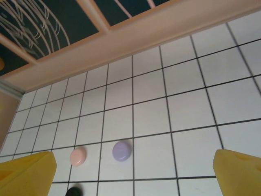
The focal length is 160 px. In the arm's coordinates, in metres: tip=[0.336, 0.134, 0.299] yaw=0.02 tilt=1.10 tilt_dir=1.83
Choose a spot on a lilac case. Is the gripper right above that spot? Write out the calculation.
Lilac case: pixel (121, 150)
Going straight down, the gripper lands at: (198, 191)
Gap right in the image ≈ -0.163 m
Gap up in the image ≈ 0.097 m
Image right, in the arm's axes = (cos(yaw), sin(yaw)) = (cos(0.02), sin(0.02)) = (1.000, 0.020)
Image up, in the arm's axes = (-sin(yaw), cos(yaw)) = (-0.020, 1.000)
Move = gap right × image right + gap up × image up = -0.163 × (1.000, 0.020) + 0.097 × (-0.020, 1.000) = (-0.165, 0.094) m
Target = tip + move = (0.336, 0.134) + (-0.165, 0.094) = (0.171, 0.228) m
Distance to move = √((-0.165)² + 0.094²) = 0.190 m
Lined up (within 0.02 m)? 0.190 ≥ 0.02, so no
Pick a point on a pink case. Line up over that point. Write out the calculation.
Pink case: pixel (78, 156)
Going straight down, the gripper lands at: (198, 191)
Gap right in the image ≈ -0.304 m
Gap up in the image ≈ 0.100 m
Image right, in the arm's axes = (cos(yaw), sin(yaw)) = (cos(0.02), sin(0.02)) = (1.000, 0.020)
Image up, in the arm's axes = (-sin(yaw), cos(yaw)) = (-0.020, 1.000)
Move = gap right × image right + gap up × image up = -0.304 × (1.000, 0.020) + 0.100 × (-0.020, 1.000) = (-0.306, 0.094) m
Target = tip + move = (0.336, 0.134) + (-0.306, 0.094) = (0.030, 0.228) m
Distance to move = √((-0.306)² + 0.094²) = 0.320 m
Lined up already (within 0.02 m)? 0.320 ≥ 0.02, so no
